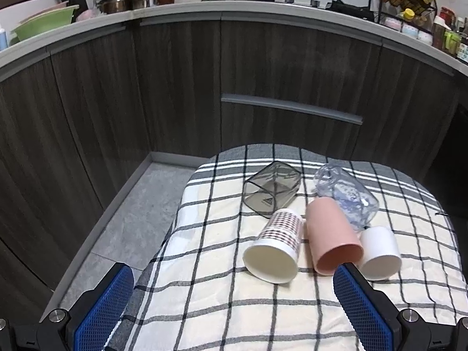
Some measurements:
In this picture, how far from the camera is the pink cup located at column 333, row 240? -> Its depth is about 29.3 cm.
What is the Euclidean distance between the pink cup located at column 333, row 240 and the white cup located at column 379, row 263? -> Somewhere around 8.3 cm.
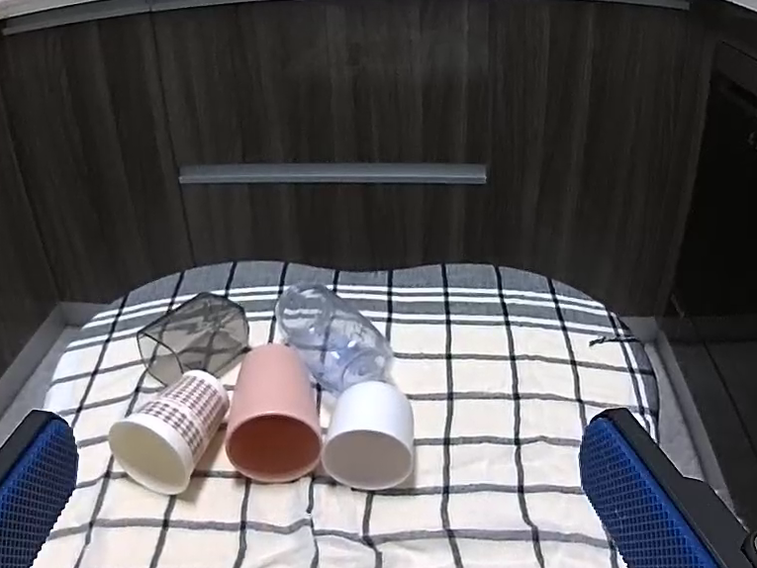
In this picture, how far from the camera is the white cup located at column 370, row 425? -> Its depth is about 41.9 cm.
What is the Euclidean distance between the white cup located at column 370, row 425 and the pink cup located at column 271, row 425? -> Somewhere around 8.5 cm.
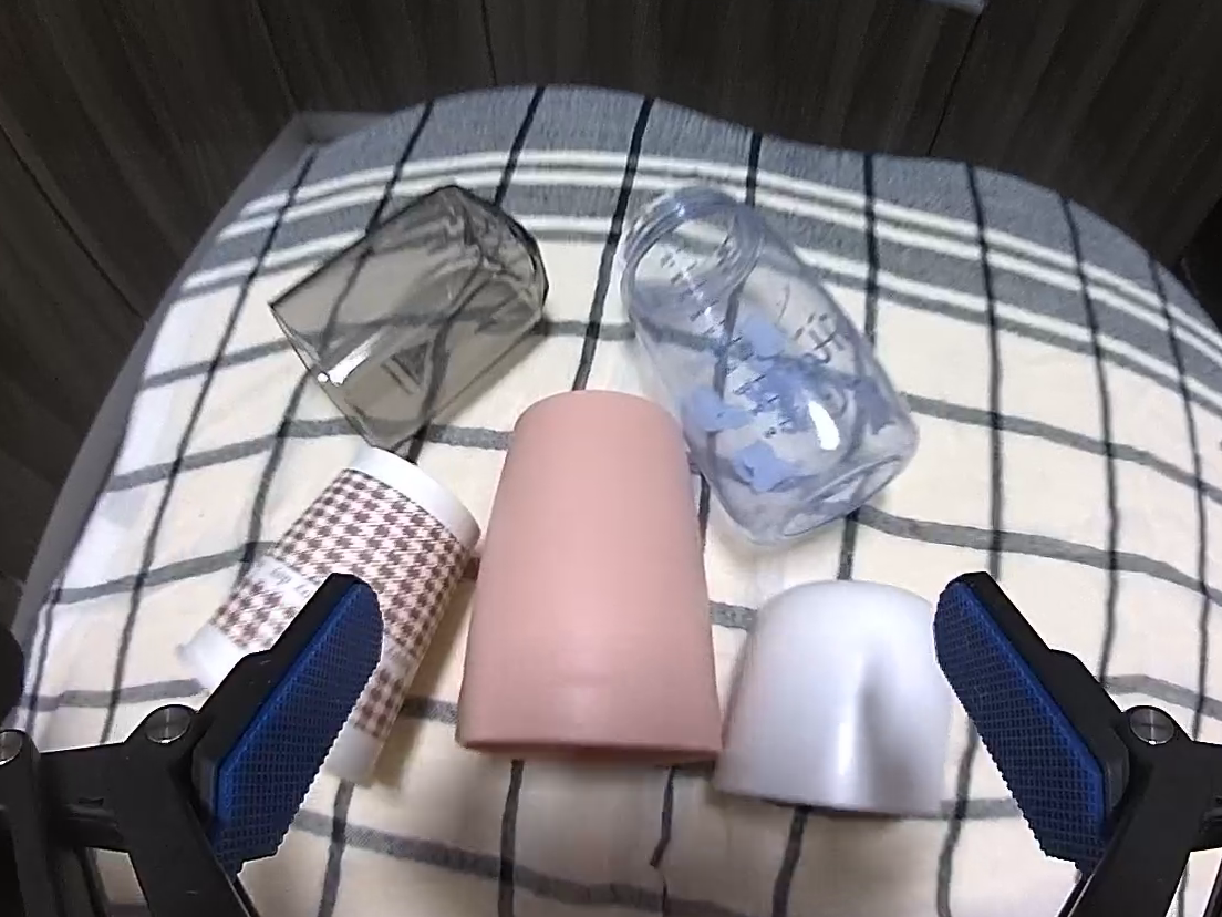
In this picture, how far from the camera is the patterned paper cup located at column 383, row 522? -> Its depth is about 18.7 cm.
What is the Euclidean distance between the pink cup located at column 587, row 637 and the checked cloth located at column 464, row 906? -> Somewhere around 12.0 cm.
